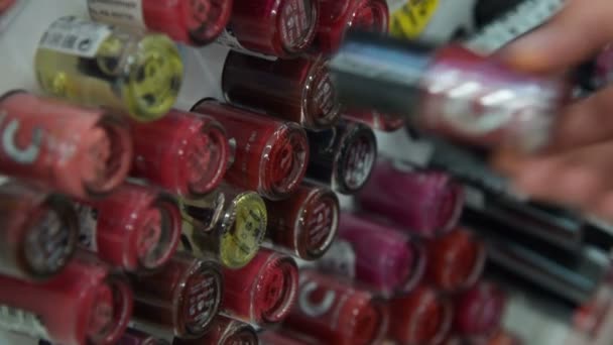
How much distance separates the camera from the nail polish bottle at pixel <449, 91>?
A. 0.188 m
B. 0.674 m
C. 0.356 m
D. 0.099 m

C

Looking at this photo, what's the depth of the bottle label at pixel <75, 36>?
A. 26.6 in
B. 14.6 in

B

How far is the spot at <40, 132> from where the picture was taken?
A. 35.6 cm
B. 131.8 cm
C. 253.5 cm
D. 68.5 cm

A

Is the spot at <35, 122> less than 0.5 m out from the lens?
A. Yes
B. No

A

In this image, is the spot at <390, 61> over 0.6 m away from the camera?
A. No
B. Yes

A

